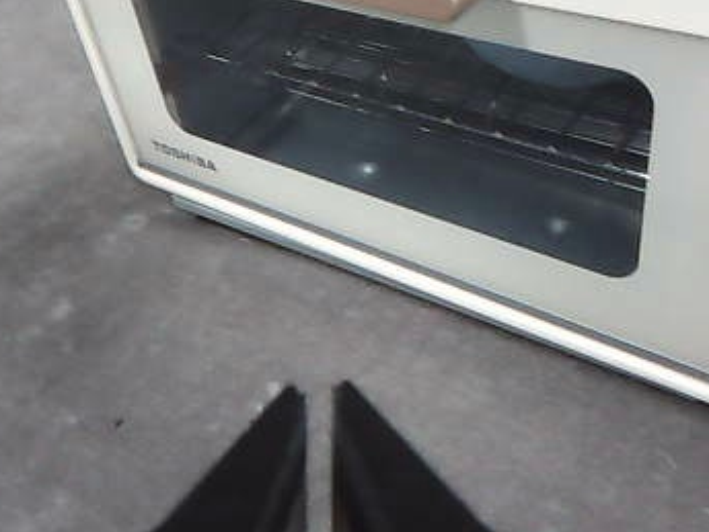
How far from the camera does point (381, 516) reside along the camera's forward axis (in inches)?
3.46

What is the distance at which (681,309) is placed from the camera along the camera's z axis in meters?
0.324

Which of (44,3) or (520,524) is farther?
(44,3)

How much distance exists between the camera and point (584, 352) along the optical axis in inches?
14.46

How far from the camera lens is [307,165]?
0.399m

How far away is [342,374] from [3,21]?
1.453 feet

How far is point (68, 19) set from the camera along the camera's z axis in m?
0.669

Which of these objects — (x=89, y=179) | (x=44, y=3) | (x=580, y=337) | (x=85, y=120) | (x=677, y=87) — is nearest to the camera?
(x=677, y=87)

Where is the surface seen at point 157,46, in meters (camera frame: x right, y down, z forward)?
(-0.088, -0.098, 0.404)

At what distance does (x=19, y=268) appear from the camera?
0.480 metres

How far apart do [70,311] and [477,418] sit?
20.5 cm

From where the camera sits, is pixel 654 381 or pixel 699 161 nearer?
pixel 699 161

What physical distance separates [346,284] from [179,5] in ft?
0.497

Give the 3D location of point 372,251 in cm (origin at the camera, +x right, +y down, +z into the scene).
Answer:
(0.8, -0.6, 40.9)

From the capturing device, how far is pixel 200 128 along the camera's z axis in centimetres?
42.8

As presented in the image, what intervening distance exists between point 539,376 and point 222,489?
314 mm

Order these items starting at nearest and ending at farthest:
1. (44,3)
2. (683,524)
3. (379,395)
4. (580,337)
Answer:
(683,524), (580,337), (379,395), (44,3)

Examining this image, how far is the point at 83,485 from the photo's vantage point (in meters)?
0.381

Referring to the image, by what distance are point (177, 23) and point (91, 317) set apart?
0.494ft

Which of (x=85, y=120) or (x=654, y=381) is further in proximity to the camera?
(x=85, y=120)

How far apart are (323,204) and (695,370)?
16.2cm

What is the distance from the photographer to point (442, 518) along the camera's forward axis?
0.088 m

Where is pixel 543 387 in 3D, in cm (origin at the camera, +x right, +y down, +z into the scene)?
(7.7, 4.9, 39.0)
